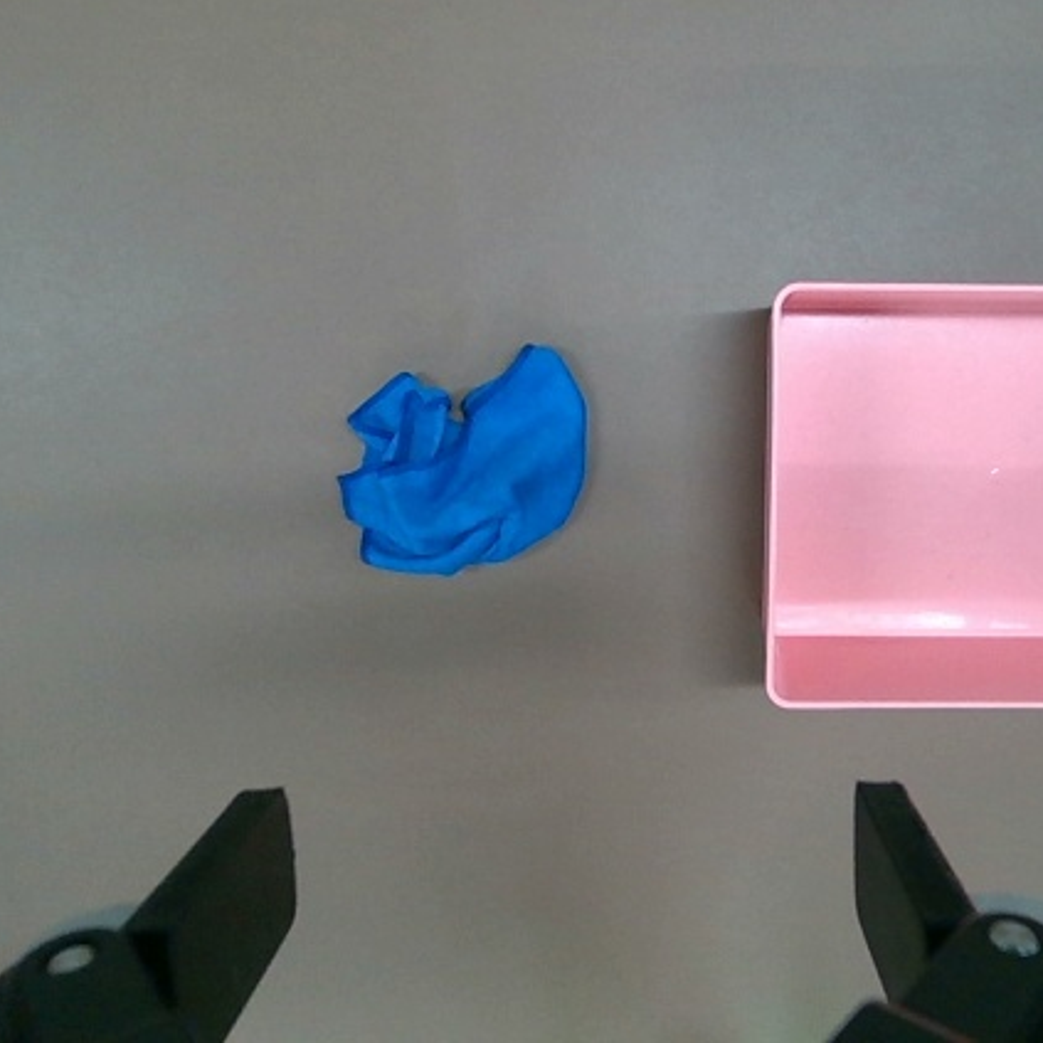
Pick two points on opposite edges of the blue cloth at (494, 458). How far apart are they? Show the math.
Physical size ≈ 16.0 cm
Endpoints: (343, 492), (586, 438)
Size in pixels = √((586 - 343)² + (492 - 438)²) = 249 px
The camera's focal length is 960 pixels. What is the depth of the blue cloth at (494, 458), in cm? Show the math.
Distance = focal length × physical size / size in pixels = 960 × 16.0 / 249 = 61.7 cm
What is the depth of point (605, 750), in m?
0.661
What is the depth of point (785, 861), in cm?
66.8
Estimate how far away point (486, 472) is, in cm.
61.0
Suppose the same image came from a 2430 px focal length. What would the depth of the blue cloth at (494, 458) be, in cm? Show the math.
Distance = focal length × physical size / size in pixels = 2430 × 16.0 / 249 = 156.1 cm
